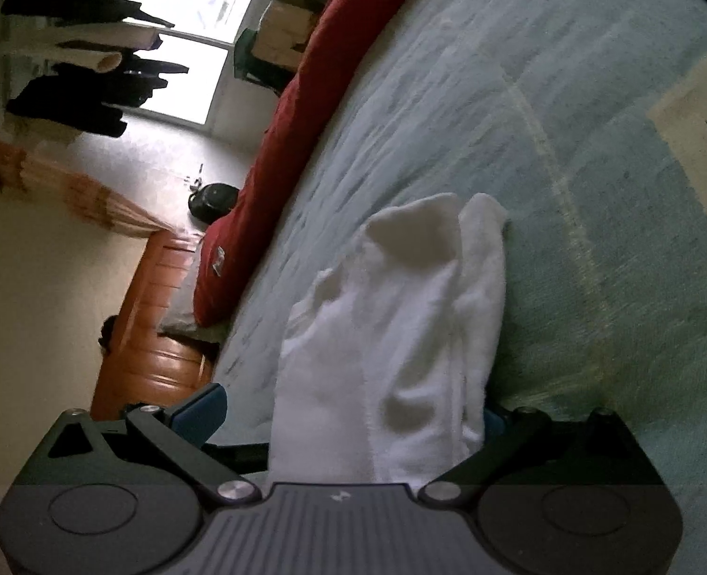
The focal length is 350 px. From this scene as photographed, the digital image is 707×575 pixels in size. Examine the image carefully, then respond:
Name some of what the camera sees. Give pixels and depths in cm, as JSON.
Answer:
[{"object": "red cushion", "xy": [277, 148], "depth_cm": 75.5}, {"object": "bedspread", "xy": [588, 266], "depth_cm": 12.0}, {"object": "wooden board", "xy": [155, 323], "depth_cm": 143.0}]

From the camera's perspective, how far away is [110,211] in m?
1.564

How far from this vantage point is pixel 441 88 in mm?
285

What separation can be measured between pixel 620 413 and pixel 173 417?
14.7 centimetres

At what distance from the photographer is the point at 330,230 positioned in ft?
1.461

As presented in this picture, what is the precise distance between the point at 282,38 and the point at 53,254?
159.7 centimetres

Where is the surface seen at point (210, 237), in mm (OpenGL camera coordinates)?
(-638, 229, -1479)

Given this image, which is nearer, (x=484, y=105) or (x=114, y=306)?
(x=484, y=105)

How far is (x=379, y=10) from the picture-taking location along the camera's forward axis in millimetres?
487

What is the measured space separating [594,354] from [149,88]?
7.674 ft

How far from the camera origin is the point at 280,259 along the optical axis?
712 mm

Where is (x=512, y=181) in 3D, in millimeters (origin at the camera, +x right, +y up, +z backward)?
(88, 60, -176)

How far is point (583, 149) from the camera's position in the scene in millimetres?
132

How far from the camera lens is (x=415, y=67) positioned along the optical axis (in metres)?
0.364

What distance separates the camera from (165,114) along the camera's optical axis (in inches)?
88.20

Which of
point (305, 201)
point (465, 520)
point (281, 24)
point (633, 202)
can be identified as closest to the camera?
point (465, 520)

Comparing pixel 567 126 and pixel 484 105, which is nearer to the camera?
pixel 567 126

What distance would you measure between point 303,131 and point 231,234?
0.524m
